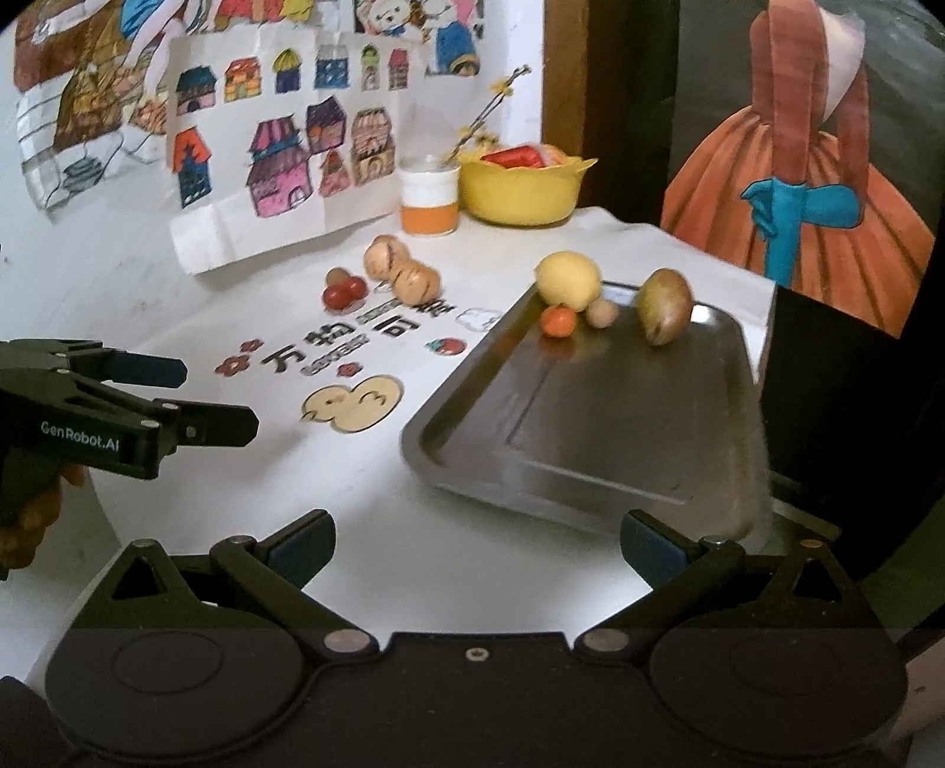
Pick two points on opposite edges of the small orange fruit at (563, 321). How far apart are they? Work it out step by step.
Actual size ≈ 3.1 cm
Endpoints: (540, 321), (577, 321)
Apparent size = 577 - 540 = 37 px
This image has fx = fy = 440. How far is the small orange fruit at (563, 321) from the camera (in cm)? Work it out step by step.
Depth = focal length × actual size / apparent size = 440 × 3.1 / 37 = 36.9 cm
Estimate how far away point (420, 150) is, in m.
0.553
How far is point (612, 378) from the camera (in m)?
0.311
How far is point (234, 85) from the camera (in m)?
0.302
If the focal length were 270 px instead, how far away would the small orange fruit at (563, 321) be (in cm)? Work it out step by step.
Depth = focal length × actual size / apparent size = 270 × 3.1 / 37 = 22.6 cm
